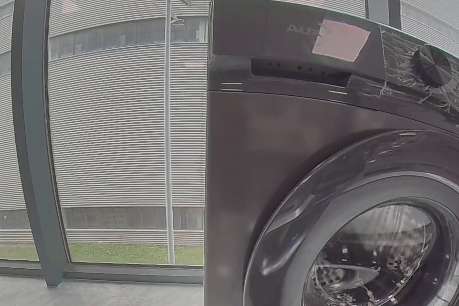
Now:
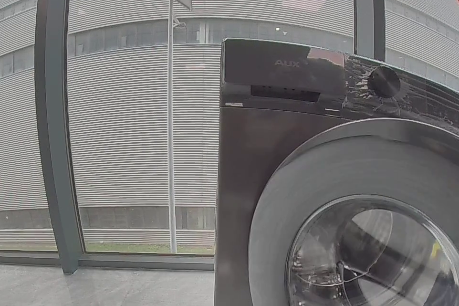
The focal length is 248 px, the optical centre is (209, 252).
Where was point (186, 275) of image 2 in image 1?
[178, 290]
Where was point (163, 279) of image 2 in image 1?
[154, 293]
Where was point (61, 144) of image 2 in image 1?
[41, 146]
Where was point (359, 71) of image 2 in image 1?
[400, 48]
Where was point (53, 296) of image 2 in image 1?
out of view
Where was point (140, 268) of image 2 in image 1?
[130, 280]
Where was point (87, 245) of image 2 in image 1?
[75, 253]
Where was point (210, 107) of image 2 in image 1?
[207, 102]
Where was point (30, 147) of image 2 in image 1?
[10, 150]
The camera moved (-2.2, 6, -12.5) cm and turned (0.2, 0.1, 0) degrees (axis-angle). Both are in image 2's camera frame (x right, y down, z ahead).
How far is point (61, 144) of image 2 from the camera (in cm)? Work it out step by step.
Same point in image 1: (41, 146)
Lens distortion: too large to triangulate
Depth ≈ 104.9 cm
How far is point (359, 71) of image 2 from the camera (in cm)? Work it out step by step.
Same point in image 1: (400, 48)
Lens distortion: too large to triangulate
Depth ≈ 33.4 cm
